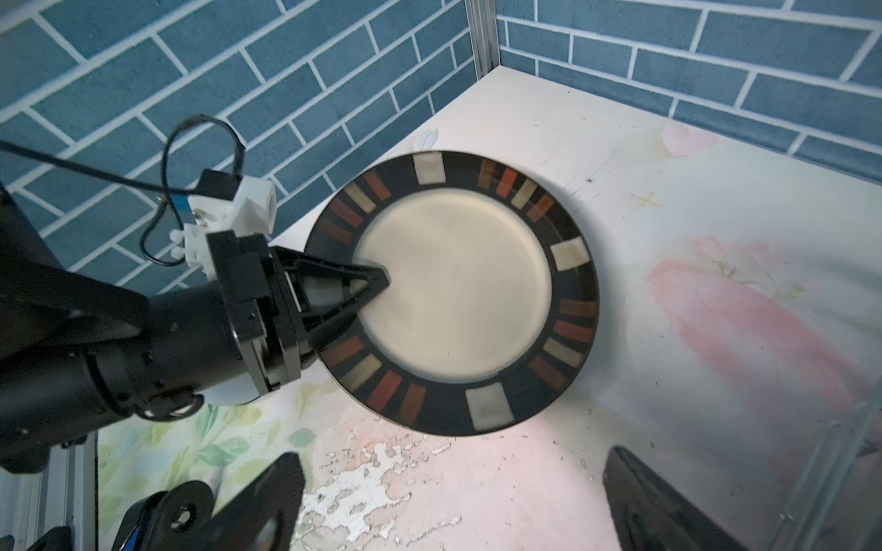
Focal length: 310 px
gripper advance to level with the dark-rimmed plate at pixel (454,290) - 6.4 in
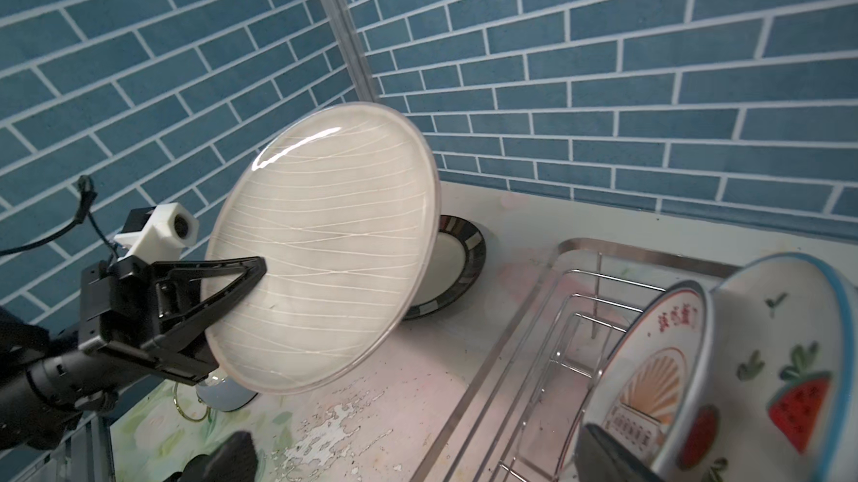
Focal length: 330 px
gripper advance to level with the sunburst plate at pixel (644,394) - 3.9 in
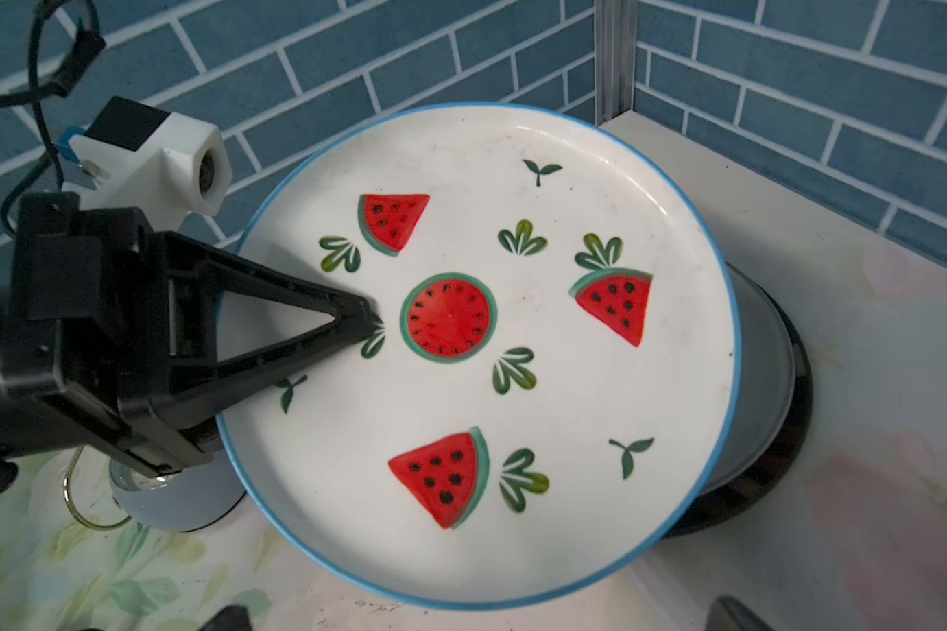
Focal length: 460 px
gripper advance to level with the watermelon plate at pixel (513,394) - 3.9 in
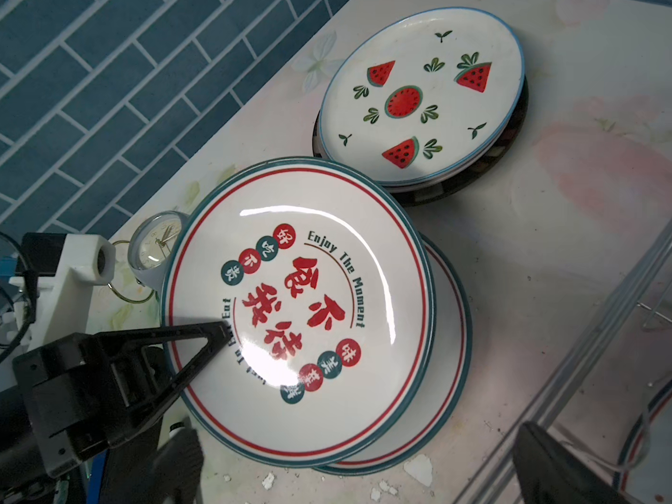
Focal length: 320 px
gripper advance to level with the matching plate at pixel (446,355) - 4.8 in
